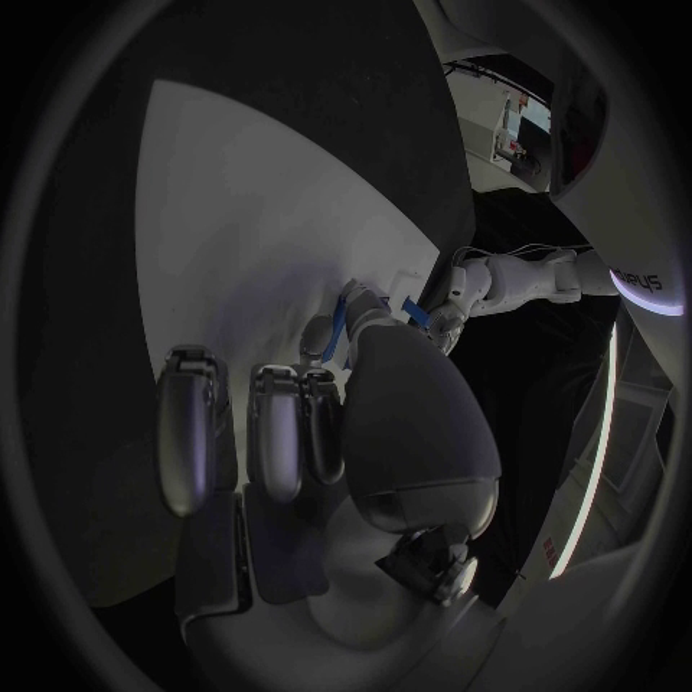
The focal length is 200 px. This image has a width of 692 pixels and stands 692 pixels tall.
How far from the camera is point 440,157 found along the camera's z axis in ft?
0.549

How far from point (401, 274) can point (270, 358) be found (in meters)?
0.175

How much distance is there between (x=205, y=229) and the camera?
0.065 metres

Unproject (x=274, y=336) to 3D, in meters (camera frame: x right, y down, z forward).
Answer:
(-0.045, -0.005, 0.128)

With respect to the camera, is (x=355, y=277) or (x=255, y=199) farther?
(x=355, y=277)

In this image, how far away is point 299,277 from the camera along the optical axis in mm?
119

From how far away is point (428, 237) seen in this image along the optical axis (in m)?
0.247

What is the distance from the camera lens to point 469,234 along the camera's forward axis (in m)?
0.474

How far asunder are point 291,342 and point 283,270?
50 mm

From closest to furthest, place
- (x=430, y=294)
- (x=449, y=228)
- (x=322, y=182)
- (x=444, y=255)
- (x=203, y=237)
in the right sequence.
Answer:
1. (x=203, y=237)
2. (x=322, y=182)
3. (x=449, y=228)
4. (x=444, y=255)
5. (x=430, y=294)

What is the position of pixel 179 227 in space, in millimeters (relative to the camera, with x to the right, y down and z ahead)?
(-64, -37, 56)

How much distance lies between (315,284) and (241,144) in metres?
0.085

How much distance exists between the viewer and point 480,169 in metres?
0.970

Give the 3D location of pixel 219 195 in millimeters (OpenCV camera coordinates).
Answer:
(-50, -50, 62)

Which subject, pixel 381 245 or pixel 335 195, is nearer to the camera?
pixel 335 195

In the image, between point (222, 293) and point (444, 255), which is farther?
point (444, 255)

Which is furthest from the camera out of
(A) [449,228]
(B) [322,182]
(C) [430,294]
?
(C) [430,294]

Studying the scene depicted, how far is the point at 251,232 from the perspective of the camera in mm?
82

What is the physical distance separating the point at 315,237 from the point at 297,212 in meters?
0.019

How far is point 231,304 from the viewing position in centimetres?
9.2

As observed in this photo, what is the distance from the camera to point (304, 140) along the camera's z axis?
0.075 meters

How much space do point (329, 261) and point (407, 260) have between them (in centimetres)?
13.7

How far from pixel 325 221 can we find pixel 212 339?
8.6 cm
